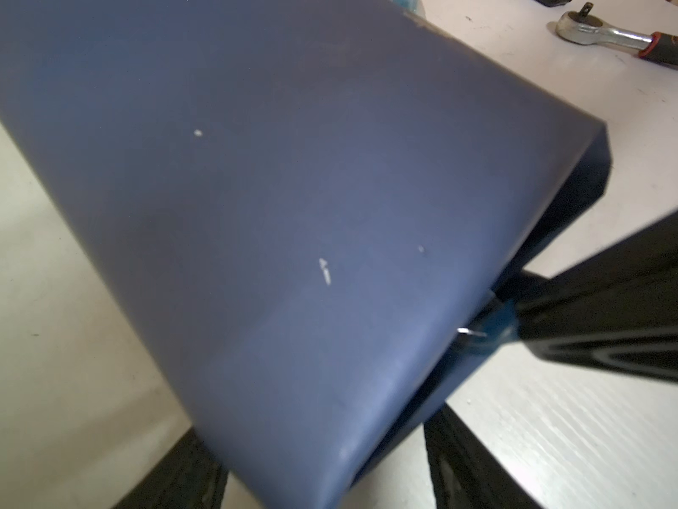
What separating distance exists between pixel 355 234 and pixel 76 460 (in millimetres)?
132

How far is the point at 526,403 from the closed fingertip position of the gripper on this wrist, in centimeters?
9.5

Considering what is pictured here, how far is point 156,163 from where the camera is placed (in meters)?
0.071

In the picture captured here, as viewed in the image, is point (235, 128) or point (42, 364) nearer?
point (235, 128)

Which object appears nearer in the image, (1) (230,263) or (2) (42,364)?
(1) (230,263)

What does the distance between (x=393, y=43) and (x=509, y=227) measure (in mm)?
69

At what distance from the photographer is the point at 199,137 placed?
7.4 centimetres

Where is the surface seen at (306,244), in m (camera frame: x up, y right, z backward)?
(0.002, -0.007, -0.063)

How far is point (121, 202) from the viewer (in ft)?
0.218

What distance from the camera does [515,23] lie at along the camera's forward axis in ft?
0.913

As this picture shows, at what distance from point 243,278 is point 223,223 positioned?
14mm

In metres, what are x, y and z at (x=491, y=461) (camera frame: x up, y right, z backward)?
(-0.045, 0.036, -0.068)

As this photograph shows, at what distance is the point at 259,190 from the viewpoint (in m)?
0.068

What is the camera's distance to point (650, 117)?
23.5 centimetres

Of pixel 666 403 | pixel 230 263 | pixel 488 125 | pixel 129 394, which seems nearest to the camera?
pixel 230 263

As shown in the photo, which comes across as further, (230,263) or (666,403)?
(666,403)

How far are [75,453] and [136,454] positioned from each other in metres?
0.022

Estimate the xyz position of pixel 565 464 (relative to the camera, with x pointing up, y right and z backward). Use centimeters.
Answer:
(-8.2, 9.4, -12.1)

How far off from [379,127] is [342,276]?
0.043 meters

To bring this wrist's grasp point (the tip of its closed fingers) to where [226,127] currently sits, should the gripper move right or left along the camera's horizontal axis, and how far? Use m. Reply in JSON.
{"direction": "left", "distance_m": 0.027}

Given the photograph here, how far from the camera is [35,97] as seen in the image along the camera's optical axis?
77mm

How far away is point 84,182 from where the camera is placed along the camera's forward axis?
69mm

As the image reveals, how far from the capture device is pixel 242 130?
0.248ft

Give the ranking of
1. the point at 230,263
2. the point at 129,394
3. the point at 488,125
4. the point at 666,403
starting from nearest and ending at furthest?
the point at 230,263, the point at 488,125, the point at 129,394, the point at 666,403

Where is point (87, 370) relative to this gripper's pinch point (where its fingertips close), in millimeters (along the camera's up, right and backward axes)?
(6, -101, -21)

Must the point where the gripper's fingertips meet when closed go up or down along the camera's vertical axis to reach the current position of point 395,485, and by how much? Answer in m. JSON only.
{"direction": "down", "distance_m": 0.033}
